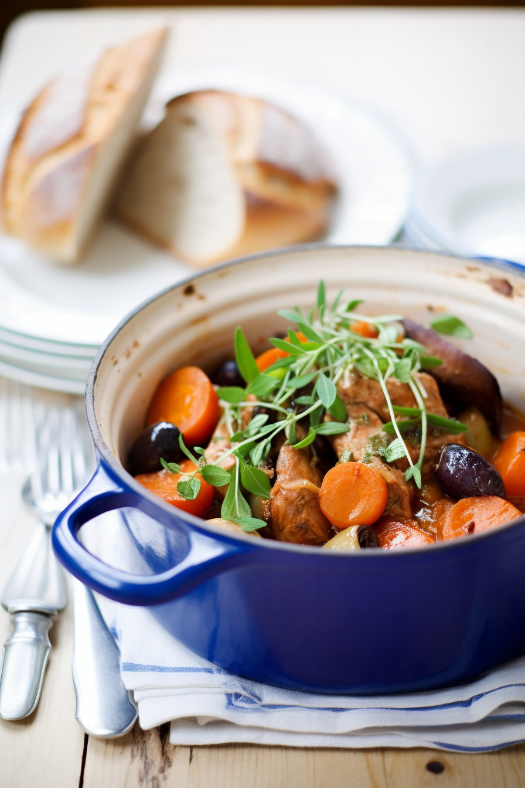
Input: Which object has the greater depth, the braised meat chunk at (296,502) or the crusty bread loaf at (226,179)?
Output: the crusty bread loaf
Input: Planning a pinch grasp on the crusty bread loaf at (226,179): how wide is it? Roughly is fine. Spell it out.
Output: fourteen centimetres
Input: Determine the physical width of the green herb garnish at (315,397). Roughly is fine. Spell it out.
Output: eleven centimetres
